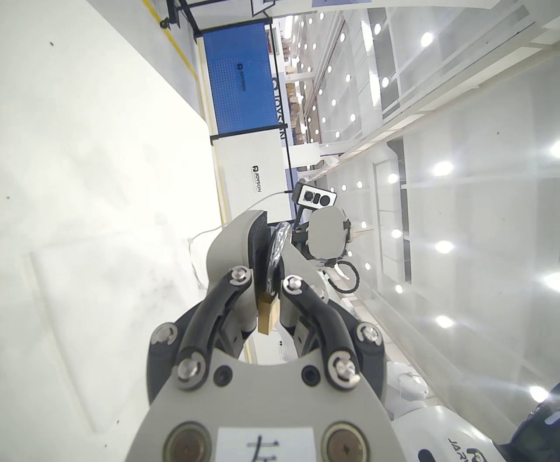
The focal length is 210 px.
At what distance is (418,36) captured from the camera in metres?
4.01

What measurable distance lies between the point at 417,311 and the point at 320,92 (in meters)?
8.65

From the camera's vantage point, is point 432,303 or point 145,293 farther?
point 432,303

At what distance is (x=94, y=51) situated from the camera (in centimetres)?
23.8

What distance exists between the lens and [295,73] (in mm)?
7980

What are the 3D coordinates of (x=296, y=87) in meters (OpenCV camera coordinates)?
(0.966, -5.794, 8.203)

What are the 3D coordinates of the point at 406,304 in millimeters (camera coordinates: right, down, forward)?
(4580, 2484, 6957)

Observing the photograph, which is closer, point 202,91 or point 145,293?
point 145,293

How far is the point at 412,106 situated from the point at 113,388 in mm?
6721

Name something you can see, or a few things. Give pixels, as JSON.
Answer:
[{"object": "small square brass padlock", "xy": [267, 315]}]

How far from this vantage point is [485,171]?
3990 millimetres

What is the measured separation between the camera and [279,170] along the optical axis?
317.7 centimetres

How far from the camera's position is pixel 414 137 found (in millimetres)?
5640

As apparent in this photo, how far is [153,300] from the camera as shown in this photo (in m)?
0.33

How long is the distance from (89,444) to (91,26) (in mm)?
481

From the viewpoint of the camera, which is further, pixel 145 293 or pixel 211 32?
pixel 211 32

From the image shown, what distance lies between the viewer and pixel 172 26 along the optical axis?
6.942 feet

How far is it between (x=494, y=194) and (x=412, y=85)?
3017 millimetres
